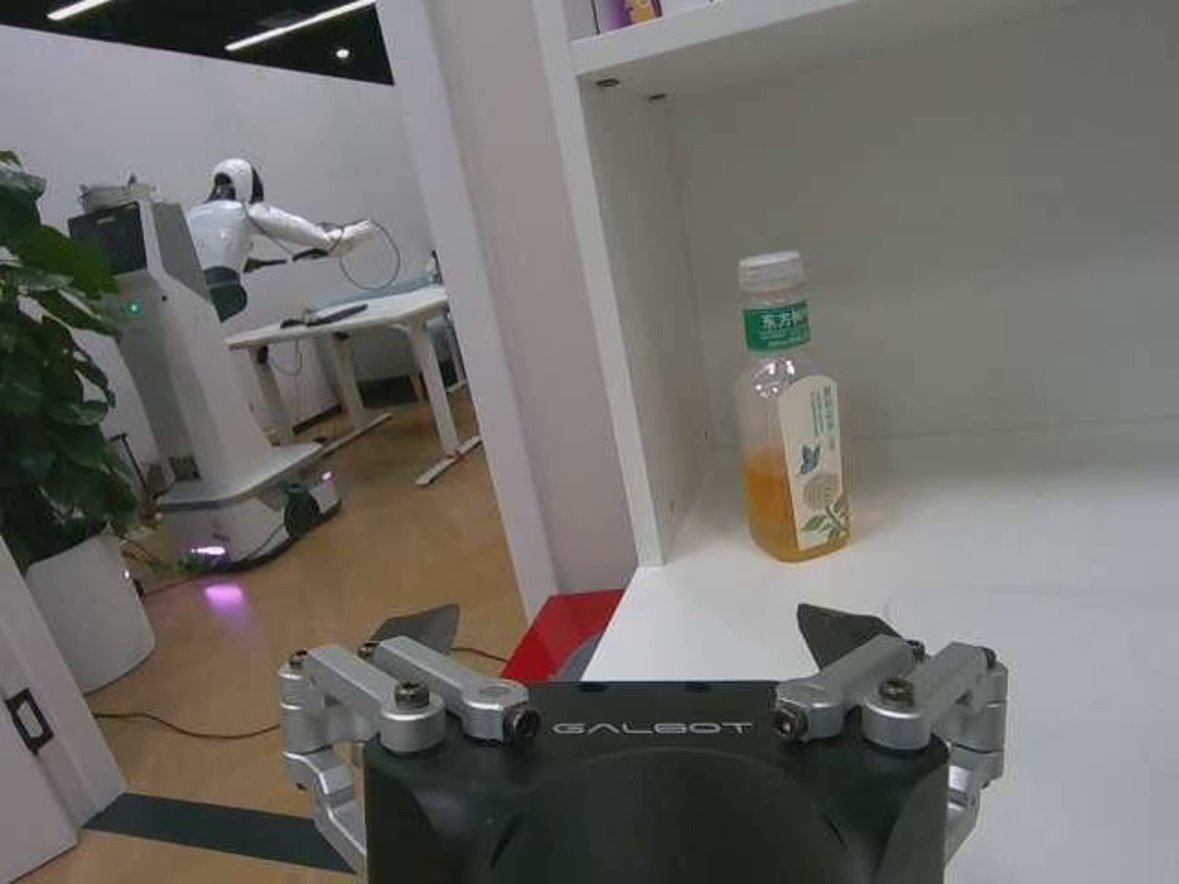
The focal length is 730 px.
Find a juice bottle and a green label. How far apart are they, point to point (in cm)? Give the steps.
Juice bottle: pixel (787, 404), depth: about 46.0 cm
Green label: pixel (770, 326), depth: about 45.8 cm
Difference across the image: about 5.0 cm
Depth difference = 46.0 - 45.8 = 0.2 cm
Distance = sqrt(difference across the image^2 + depth difference^2) = sqrt(5.0^2 + 0.2^2) = 5.0 cm
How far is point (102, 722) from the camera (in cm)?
186.2
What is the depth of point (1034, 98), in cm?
55.2
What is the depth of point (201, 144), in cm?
389.3
